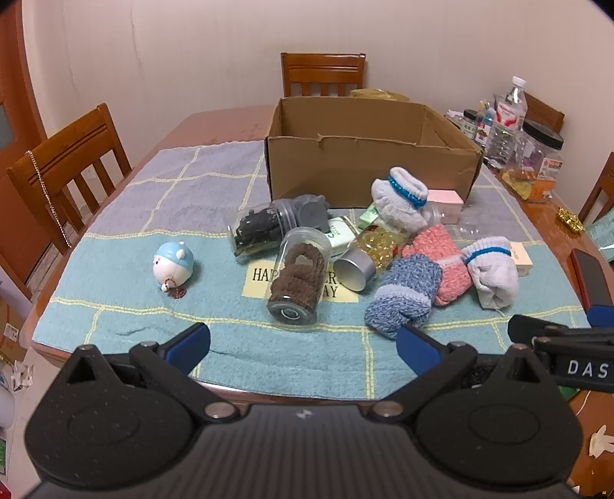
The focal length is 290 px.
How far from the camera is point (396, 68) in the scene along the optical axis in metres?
1.12

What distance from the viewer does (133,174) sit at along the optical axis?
51.3 cm

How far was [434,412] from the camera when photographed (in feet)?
0.18

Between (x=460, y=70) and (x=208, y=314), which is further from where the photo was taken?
(x=460, y=70)

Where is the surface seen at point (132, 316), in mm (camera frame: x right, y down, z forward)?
(-187, 62, 268)

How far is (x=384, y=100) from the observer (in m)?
0.47

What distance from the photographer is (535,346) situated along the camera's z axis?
0.10m

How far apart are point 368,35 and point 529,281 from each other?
128.6 centimetres

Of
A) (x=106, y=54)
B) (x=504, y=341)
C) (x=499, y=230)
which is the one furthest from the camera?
(x=106, y=54)

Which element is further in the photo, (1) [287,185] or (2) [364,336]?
(1) [287,185]

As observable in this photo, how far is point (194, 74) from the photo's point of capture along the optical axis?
44.89 inches

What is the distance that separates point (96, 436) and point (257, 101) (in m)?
1.49

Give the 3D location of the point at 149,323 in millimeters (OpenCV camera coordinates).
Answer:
(-162, 67, 263)

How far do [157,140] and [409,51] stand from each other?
55.96 inches

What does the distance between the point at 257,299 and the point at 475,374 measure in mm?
233

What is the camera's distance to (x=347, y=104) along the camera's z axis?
0.47 m

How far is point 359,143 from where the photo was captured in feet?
1.03

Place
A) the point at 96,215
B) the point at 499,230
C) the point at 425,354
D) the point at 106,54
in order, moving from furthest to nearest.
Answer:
the point at 106,54 → the point at 96,215 → the point at 499,230 → the point at 425,354

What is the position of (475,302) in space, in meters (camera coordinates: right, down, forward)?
(0.189, 0.048, 0.275)

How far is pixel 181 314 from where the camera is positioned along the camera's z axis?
0.27 m

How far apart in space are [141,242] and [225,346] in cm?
21.4

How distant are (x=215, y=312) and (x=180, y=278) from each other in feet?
0.17

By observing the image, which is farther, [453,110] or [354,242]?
[453,110]
